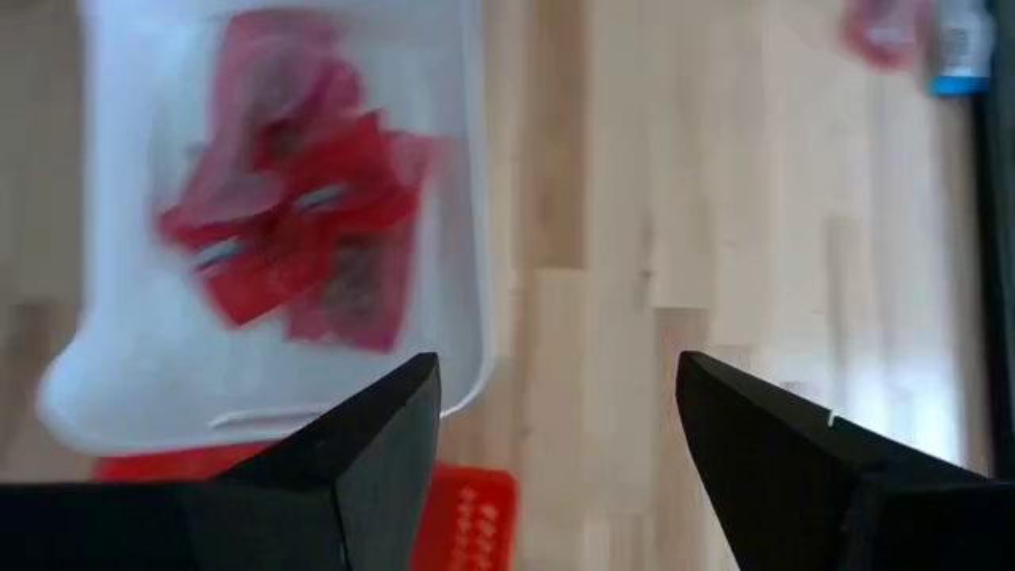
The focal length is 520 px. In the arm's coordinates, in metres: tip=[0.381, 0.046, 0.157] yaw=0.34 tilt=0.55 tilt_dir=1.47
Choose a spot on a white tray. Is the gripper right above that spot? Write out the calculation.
White tray: at (164, 381)
Going straight down, the gripper lands at: (457, 362)
Offset right in the image ≈ -0.131 m
Offset up in the image ≈ -0.009 m
Image right, in the arm's axes = (cos(yaw), sin(yaw)) = (cos(0.34), sin(0.34)) = (0.943, 0.333)
Image up, in the arm's axes = (-sin(yaw), cos(yaw)) = (-0.333, 0.943)
Move = offset right · image right + offset up · image up = -0.131 · (0.943, 0.333) + (-0.009) · (-0.333, 0.943) = (-0.121, -0.052) m
New position = tip + move = (0.381, 0.046) + (-0.121, -0.052) = (0.260, -0.006) m
Distance to move = √((-0.121)² + (-0.052)²) = 0.132 m
Lined up (within 0.02 m)? 0.132 ≥ 0.02, so no
